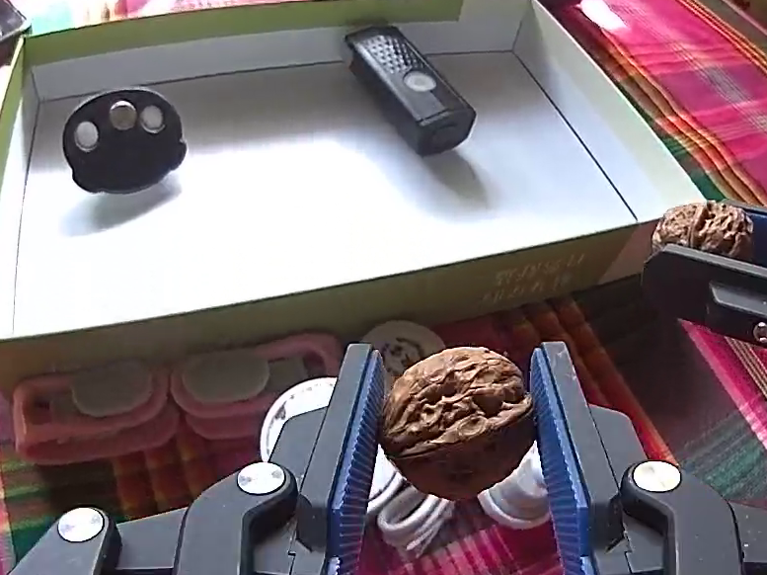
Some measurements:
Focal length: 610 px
Moving the box at (297,214) over to the black rectangular gadget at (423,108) requires a horizontal shift in the frame to the right.
the wrinkly brown walnut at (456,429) is the destination; in depth from the camera, the box at (297,214) goes closer
direction to move the wrinkly brown walnut to reach the box at (297,214), left or right: left
toward the wrinkly brown walnut, the camera-relative depth direction for the black rectangular gadget: closer
Toward the box at (297,214), the wrinkly brown walnut must move in the image in this vertical direction: up.
Vertical direction in the photo, the box at (297,214) to the black rectangular gadget: up.
